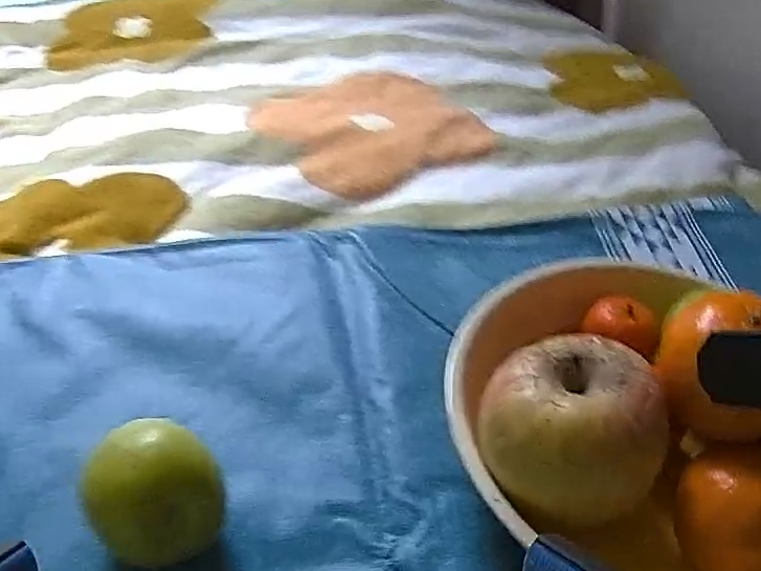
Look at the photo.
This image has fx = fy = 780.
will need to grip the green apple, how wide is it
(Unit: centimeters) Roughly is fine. 5
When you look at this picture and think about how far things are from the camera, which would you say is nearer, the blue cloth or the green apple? green apple
